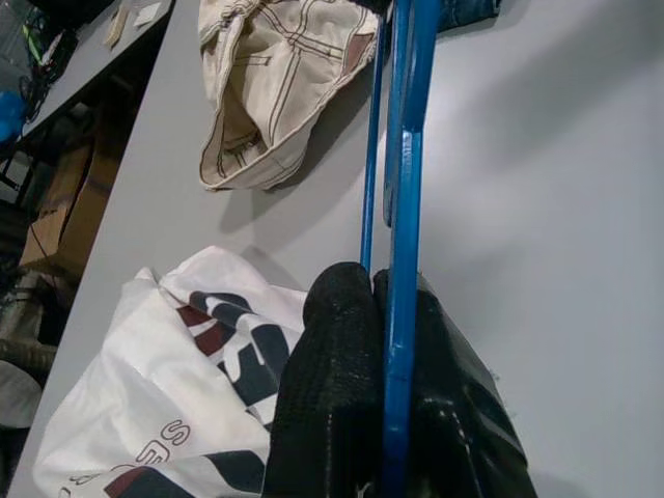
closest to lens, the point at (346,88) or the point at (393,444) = the point at (393,444)
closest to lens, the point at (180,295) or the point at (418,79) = the point at (418,79)
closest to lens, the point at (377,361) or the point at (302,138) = the point at (377,361)
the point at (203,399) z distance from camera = 0.293 m
